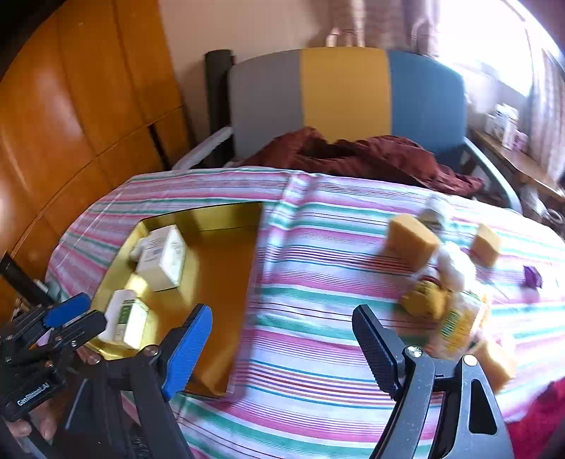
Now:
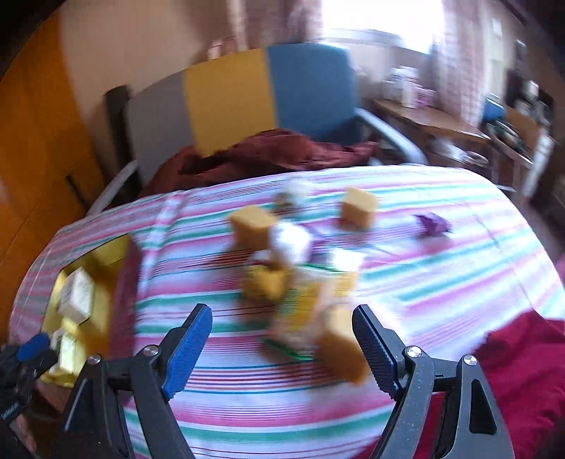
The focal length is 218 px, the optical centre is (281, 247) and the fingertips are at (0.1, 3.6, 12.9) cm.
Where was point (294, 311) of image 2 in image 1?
[451, 333]
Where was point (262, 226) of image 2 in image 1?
[429, 242]
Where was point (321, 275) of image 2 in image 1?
[474, 304]
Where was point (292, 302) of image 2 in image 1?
[452, 325]
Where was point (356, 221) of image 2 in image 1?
[484, 258]
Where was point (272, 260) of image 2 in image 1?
[440, 279]
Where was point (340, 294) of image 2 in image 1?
[480, 324]
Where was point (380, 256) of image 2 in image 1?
[498, 295]
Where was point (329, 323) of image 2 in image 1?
[486, 350]
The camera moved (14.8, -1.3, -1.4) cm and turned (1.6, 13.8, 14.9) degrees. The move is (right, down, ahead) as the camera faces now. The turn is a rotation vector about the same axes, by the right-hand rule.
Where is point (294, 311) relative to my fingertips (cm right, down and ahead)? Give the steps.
In image 1: (451, 333)
Lens distortion: too large to triangulate
Depth by eye ≈ 22.5 cm
Right of the camera ≈ 1.4 cm
Down from the camera ≈ 6.8 cm
Offset = (right, down, depth) − fingertips = (1.4, 6.8, 22.5) − (0.1, 3.6, 12.9) = (1.3, 3.2, 9.6) cm
Would the fingertips close on that exact spot? no
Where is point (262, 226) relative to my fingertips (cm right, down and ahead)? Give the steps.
In image 1: (429, 242)
Lens distortion: too large to triangulate
Depth by eye ≈ 29.0 cm
Right of the camera = (x − centre x) × depth ÷ focal length = (262 − 281) × 29.0 ÷ 218 = -2.5 cm
Down from the camera = (y − centre y) × depth ÷ focal length = (226 − 247) × 29.0 ÷ 218 = -2.8 cm
Offset = (right, down, depth) − fingertips = (-2.5, -2.8, 29.0) − (0.1, 3.6, 12.9) = (-2.6, -6.4, 16.1) cm
Would the fingertips close on that exact spot? no
